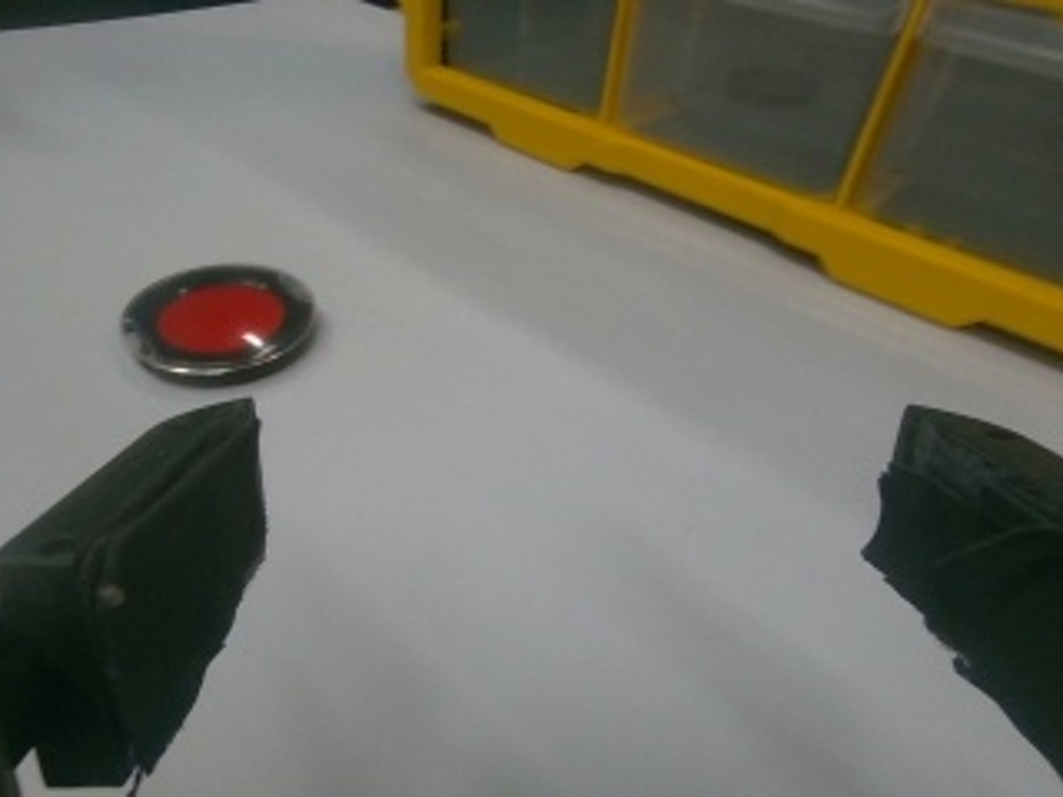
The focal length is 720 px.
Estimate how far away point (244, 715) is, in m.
0.15
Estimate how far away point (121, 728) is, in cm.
6.2
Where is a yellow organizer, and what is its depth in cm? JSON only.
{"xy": [951, 141], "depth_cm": 26.1}
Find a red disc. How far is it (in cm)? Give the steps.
Pixel: (220, 320)
Edges: (157, 318), (284, 318)
Apparent size = 284 - 157 = 127 px
Physical size ≈ 4.1 cm
Depth = focal length * physical size / apparent size = 720 * 4.1 / 127 = 23.2 cm
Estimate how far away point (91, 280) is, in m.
0.27
